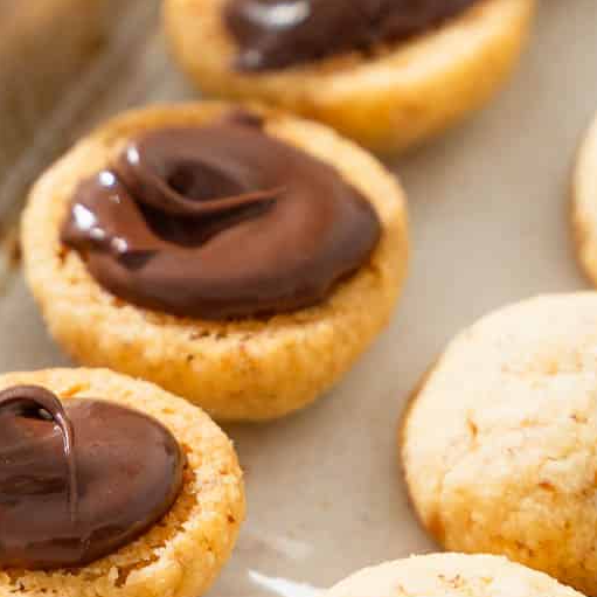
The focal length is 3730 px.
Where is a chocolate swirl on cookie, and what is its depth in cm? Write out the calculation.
Position in the image: (217, 221)
Endpoints: (67, 217), (377, 230)
Size in the image = sqrt((377 - 67)^2 + (230 - 217)^2) = 310 px
Actual size: about 2.9 cm
Depth = focal length * actual size / size in the image = 3730 * 2.9 / 310 = 34.9 cm
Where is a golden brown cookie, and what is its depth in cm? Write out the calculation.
Position in the image: (235, 341)
Endpoints: (25, 257), (390, 307)
Size in the image = sqrt((390 - 25)^2 + (307 - 257)^2) = 368 px
Actual size: about 3.5 cm
Depth = focal length * actual size / size in the image = 3730 * 3.5 / 368 = 35.5 cm
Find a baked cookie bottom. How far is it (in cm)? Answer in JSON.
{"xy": [94, 585], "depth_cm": 32.3}
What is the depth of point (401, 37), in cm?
38.1
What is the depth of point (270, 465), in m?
0.354
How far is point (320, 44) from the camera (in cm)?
37.9
